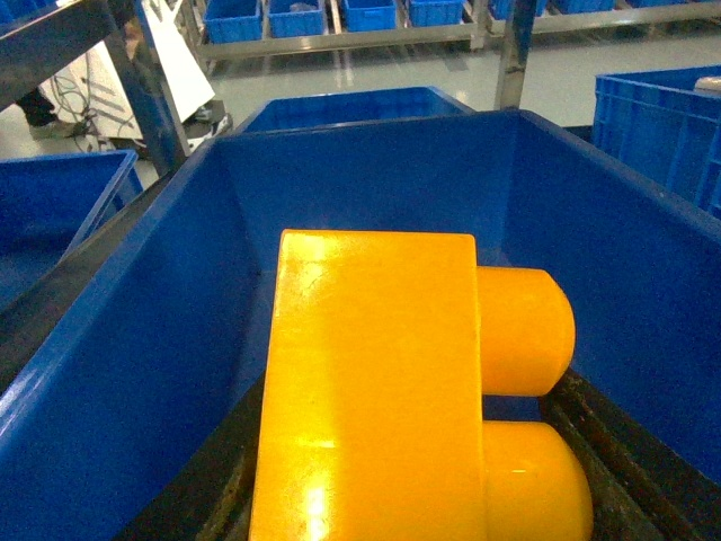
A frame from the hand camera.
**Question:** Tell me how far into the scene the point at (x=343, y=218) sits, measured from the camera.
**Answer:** Around 54.0 cm.

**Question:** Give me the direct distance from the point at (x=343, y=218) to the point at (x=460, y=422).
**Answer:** Around 48.3 cm.

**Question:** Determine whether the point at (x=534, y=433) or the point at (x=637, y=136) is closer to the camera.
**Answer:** The point at (x=534, y=433).

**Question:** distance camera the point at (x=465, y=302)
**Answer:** Around 7.5 cm.

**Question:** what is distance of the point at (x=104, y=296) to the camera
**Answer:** Around 23.6 cm.

